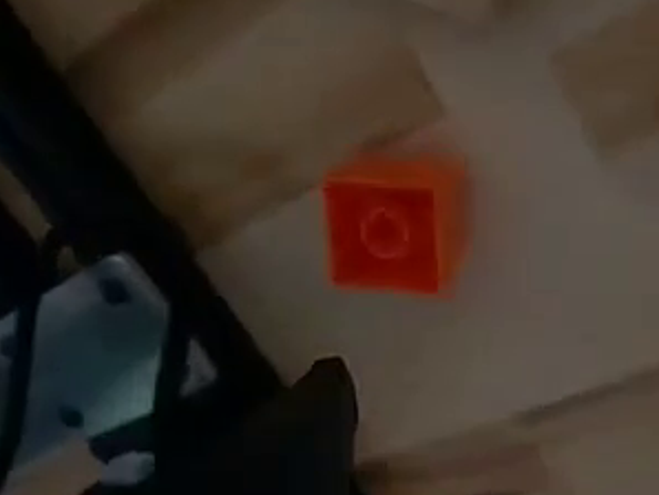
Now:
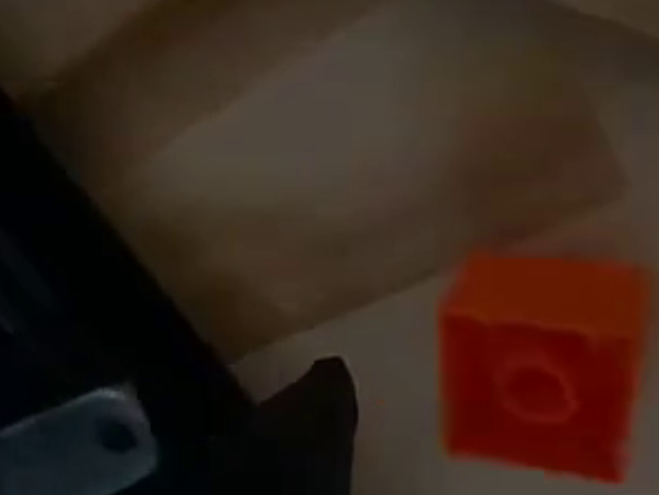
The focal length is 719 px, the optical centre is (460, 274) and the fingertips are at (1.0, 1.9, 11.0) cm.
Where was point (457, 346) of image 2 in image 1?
[335, 207]
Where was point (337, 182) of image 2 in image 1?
[263, 116]
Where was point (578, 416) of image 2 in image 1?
[412, 251]
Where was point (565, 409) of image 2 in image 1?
[404, 247]
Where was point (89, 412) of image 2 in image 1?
[99, 275]
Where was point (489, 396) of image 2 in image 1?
[358, 242]
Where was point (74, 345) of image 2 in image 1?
[91, 228]
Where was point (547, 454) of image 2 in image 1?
[394, 279]
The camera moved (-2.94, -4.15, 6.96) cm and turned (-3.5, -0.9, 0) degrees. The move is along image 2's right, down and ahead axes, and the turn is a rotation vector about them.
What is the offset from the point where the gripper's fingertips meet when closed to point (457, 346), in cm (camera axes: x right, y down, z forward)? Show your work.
Same point in image 1: (335, 207)
Lens distortion: small
Without the rotation = (335, 207) rotated by (3.5, 0.9, 0) degrees = (346, 163)
Disparity in y = 163 - 346 = -183 px
Pixels from centre = 163 - 274 = -111 px
Depth = (focal length * move down - pixels from centre * move ahead) / disparity = (719 * (-4.15) - (-111) * 6.96) / (-183) = (-2983.85 - (-772.56)) / (-183) = -2211.29 / (-183) = 12.1 cm
Right of the camera = (x - centre x) * depth / focal length = (457 - 460) * 12.1 / 719 = -0.1 cm
Down from the camera = (y - centre y) * depth / focal length = (346 - 274) * 12.1 / 719 = 1.2 cm
From the fingertips = (right, down, depth) - fingertips = (-0.1, 1.2, 12.1) - (1.0, 1.9, 11.0) = (-1.1, -0.7, 1.1) cm
Is that point where the fingertips would close? maybe
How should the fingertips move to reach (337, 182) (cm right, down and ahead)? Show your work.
Same point in image 1: (263, 116)
Lens distortion: small
Without the rotation = (263, 116) rotated by (3.5, 0.9, 0) degrees = (272, 70)
Disparity in y = 70 - 182 = -112 px
Pixels from centre = 70 - 274 = -204 px
Depth = (focal length * move down - pixels from centre * move ahead) / disparity = (719 * (-4.15) - (-204) * 6.96) / (-112) = (-2983.85 - (-1419.84)) / (-112) = -1564.01 / (-112) = 14.0 cm
Right of the camera = (x - centre x) * depth / focal length = (337 - 460) * 14.0 / 719 = -2.4 cm
Down from the camera = (y - centre y) * depth / focal length = (182 - 274) * 14.0 / 719 = -1.8 cm
From the fingertips = (right, down, depth) - fingertips = (-2.4, -1.8, 14.0) - (1.0, 1.9, 11.0) = (-3.4, -3.7, 3.0) cm
Is that point where the fingertips would close? no
